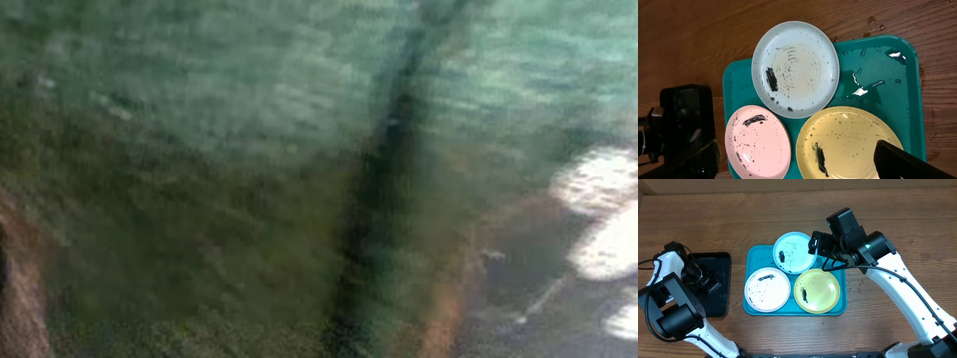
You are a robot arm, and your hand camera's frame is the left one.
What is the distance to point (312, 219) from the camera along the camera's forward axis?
73 millimetres

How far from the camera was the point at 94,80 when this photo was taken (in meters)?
0.06

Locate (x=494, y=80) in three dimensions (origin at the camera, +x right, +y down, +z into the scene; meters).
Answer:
(0.015, -0.009, 0.071)

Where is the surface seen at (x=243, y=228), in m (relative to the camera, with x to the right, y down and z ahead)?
(-0.007, 0.005, 0.071)

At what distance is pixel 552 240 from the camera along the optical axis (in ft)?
0.30

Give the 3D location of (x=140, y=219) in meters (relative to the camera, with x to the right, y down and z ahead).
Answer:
(-0.017, 0.004, 0.069)

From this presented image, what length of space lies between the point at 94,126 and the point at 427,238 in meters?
0.03

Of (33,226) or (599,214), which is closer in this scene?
(33,226)

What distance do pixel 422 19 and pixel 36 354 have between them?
4.9 cm

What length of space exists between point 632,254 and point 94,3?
68 millimetres

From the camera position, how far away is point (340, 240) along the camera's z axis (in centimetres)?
7.4

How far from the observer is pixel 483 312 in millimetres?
95

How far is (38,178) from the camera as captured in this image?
6.6cm

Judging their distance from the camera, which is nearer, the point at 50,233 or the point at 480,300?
the point at 50,233

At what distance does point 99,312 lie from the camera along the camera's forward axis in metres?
0.07

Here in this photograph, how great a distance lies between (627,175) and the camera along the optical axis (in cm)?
8.6

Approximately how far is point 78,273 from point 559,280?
0.186 ft

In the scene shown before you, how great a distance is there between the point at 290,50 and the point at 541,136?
2.6cm

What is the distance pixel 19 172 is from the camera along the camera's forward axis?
66 millimetres
